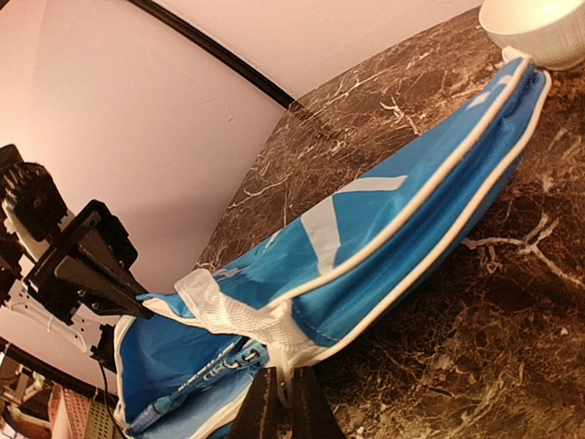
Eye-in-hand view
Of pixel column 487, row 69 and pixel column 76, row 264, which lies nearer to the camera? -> pixel column 76, row 264
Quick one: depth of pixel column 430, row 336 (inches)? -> 7.3
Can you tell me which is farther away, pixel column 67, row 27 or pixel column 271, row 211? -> pixel column 67, row 27
